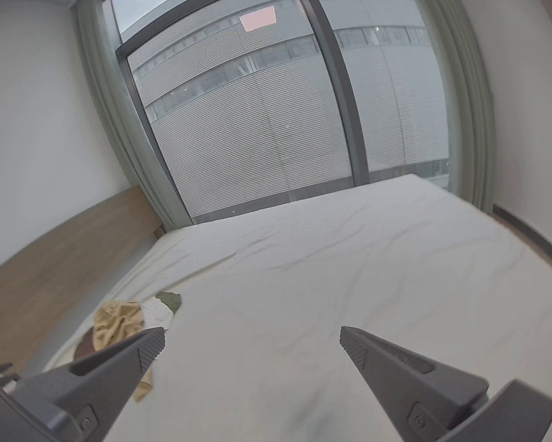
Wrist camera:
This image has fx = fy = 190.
Work out how far the spot at (334,257) is from the camera's viewpoint.
(A) 0.649 m (B) 3.988 m (C) 2.177 m (D) 1.188 m
(A) 0.649 m

Measure how far the spot at (90,121) and the spot at (334,257) are from each other.
(A) 1.847 m (B) 2.685 m (C) 3.905 m (D) 1.270 m
(A) 1.847 m

Depth estimate for the spot at (146,118), please.
(A) 1.222 m (B) 0.781 m
(A) 1.222 m

What's the depth of the spot at (113,142) in this frame?
(A) 0.768 m (B) 1.126 m
(B) 1.126 m

Distance between the spot at (146,118) and the spot at (114,210) please
(A) 0.793 m (B) 1.637 m
(A) 0.793 m

